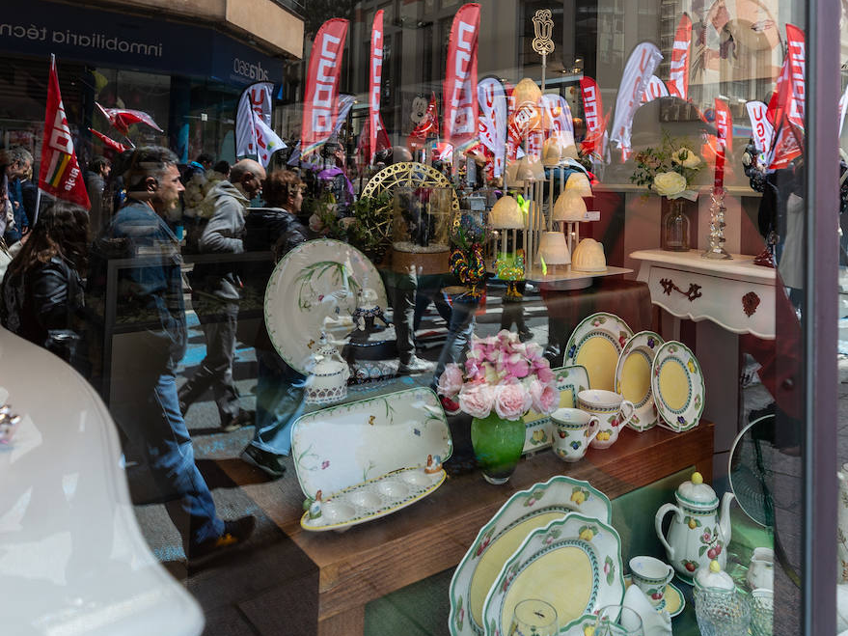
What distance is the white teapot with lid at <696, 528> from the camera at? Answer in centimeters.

155.3 centimeters

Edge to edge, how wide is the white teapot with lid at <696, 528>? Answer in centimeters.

22.8 centimeters

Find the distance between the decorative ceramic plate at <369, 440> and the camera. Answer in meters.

1.382 meters

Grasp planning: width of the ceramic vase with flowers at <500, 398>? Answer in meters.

0.230 meters

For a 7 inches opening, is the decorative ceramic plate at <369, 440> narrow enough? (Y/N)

N

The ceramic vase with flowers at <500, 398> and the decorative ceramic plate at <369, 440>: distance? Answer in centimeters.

26.2 centimeters

